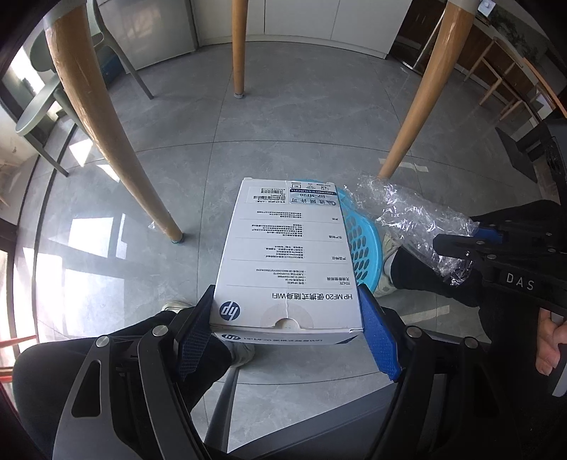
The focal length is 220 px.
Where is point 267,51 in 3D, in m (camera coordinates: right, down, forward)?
(-0.109, -1.002, 0.879)

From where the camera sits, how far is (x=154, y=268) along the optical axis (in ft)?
1.87

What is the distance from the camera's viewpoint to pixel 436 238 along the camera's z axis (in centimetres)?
14.9

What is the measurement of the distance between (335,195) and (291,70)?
1015 millimetres

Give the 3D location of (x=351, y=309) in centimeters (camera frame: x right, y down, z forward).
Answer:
(3.2, 3.8, 10.2)

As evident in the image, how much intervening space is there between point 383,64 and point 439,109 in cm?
43.7

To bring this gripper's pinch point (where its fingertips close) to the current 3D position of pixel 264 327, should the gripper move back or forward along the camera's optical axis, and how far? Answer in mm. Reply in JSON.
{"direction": "back", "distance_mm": 36}

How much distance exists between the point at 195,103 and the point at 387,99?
88.9 cm

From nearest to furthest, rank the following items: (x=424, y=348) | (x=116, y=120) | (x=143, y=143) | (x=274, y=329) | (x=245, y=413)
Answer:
(x=424, y=348) < (x=274, y=329) < (x=116, y=120) < (x=245, y=413) < (x=143, y=143)

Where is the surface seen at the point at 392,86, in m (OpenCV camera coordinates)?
(0.570, -0.798, 0.880)

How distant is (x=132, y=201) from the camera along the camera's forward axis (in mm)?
616

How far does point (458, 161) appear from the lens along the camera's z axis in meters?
0.79

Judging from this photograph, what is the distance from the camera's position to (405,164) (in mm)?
734

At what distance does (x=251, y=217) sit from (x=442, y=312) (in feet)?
2.59

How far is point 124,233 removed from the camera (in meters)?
0.59

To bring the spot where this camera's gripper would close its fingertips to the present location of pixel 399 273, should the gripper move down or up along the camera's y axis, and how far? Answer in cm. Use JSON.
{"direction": "down", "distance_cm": 6.1}

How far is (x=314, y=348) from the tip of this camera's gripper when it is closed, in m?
0.51

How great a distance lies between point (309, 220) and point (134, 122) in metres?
1.03

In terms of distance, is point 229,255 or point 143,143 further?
point 143,143

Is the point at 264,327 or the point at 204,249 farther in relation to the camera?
the point at 204,249

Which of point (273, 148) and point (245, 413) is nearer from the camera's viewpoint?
point (245, 413)

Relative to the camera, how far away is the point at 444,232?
0.15m

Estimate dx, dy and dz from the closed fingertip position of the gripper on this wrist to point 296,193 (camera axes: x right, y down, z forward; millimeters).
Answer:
(7, -65, 27)

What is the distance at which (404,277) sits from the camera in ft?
1.50

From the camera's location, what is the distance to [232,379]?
1.327 ft

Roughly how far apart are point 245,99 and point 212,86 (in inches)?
7.96

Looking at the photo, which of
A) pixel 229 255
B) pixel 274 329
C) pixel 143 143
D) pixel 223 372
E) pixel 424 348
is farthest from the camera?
pixel 143 143
